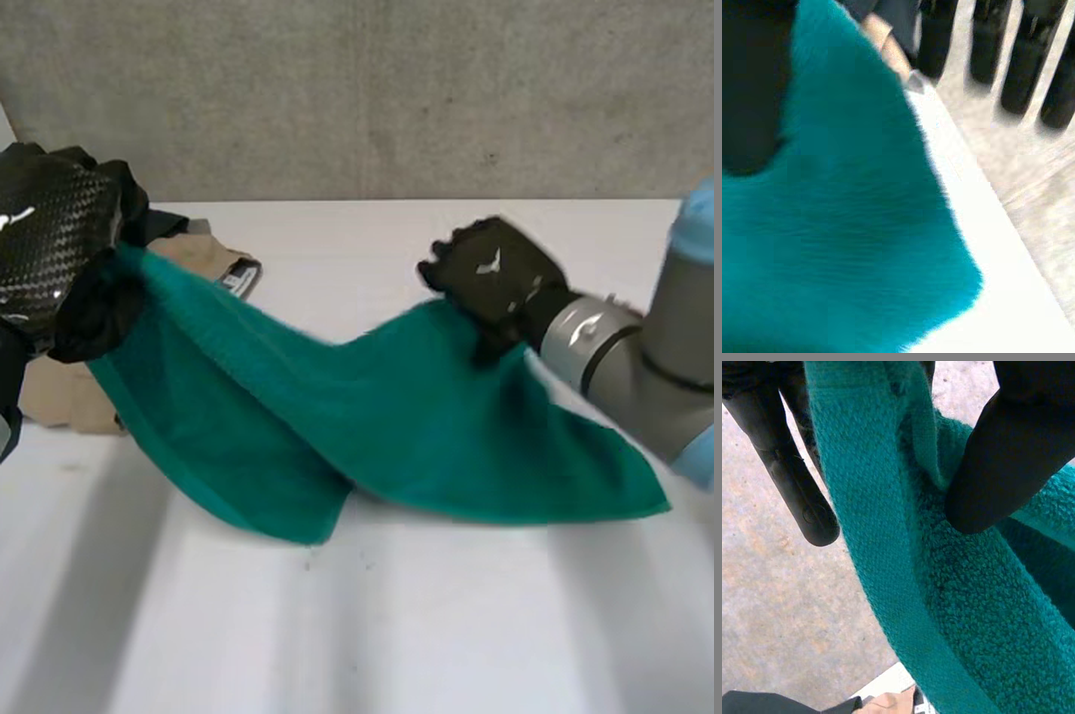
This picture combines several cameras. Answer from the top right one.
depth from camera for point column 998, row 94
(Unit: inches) roughly 25.8 in
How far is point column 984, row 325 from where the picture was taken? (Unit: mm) roughly 338 mm
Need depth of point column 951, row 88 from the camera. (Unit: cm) roughly 73.9 cm
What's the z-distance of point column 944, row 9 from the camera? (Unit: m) roughly 0.136 m
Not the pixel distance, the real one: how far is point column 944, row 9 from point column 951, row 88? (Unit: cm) roughly 62.4 cm
